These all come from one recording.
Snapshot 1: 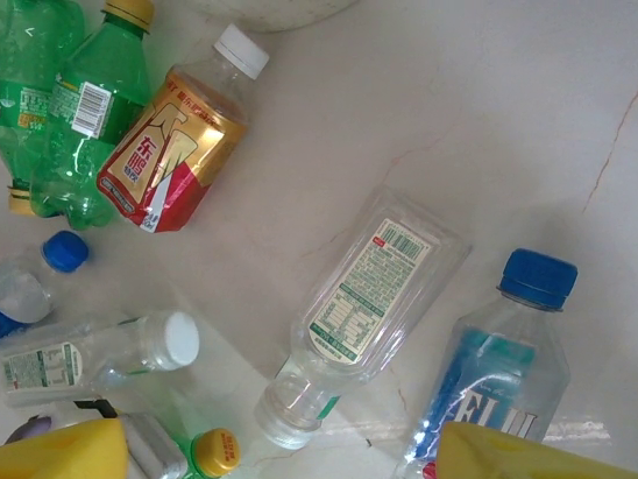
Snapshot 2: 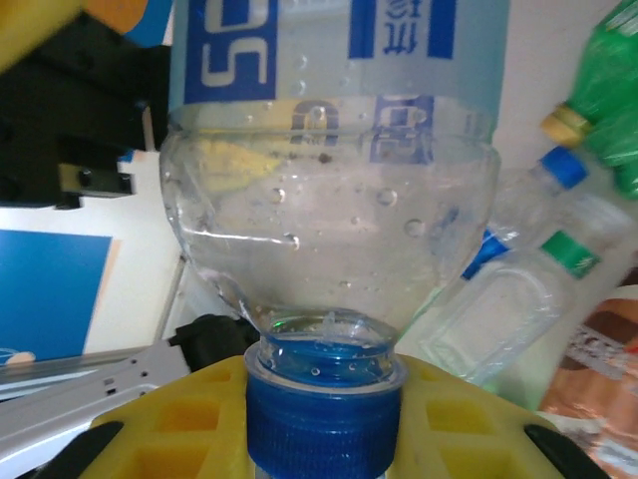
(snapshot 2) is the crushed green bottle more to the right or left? right
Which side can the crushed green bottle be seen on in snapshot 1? left
